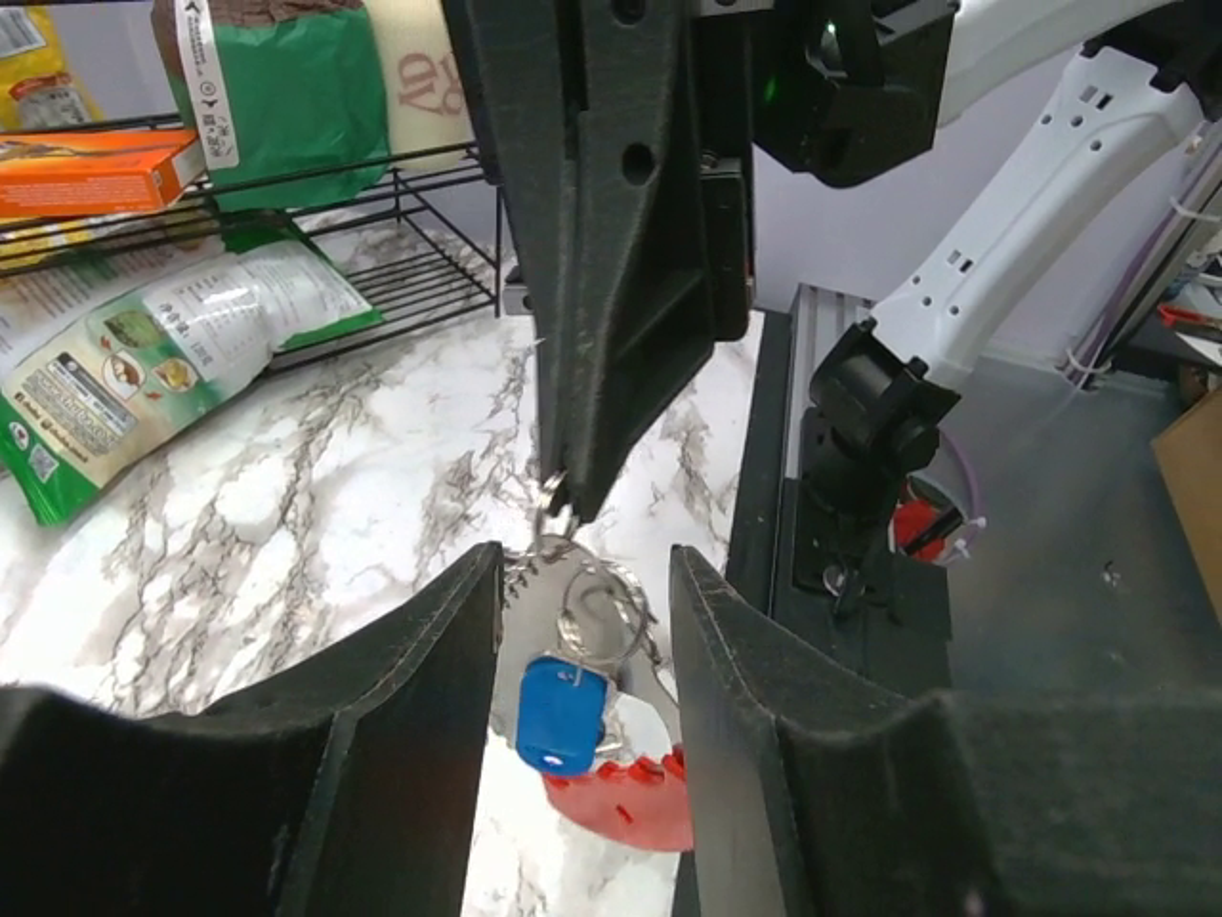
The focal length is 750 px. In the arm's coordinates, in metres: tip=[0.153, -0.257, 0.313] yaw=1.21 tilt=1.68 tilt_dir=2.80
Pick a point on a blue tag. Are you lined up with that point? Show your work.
Blue tag: pixel (562, 698)
Where the gripper would land if lowered straight down: (564, 697)
Gap right in the picture ~ -0.001 m
Gap up in the picture ~ 0.002 m
Picture right, in the arm's axes = (cos(yaw), sin(yaw)) = (cos(1.21), sin(1.21)) = (0.353, 0.936)
Picture up, in the arm's axes = (-sin(yaw), cos(yaw)) = (-0.936, 0.353)
Move = gap right * picture right + gap up * picture up = -0.001 * (0.353, 0.936) + 0.002 * (-0.936, 0.353) = (-0.002, 0.000) m
New position = tip + move = (0.153, -0.257) + (-0.002, 0.000) = (0.151, -0.257) m
Length of the move = sqrt((-0.002)**2 + 0.000**2) = 0.002 m
Lined up (within 0.02 m)? 0.002 < 0.02, so yes
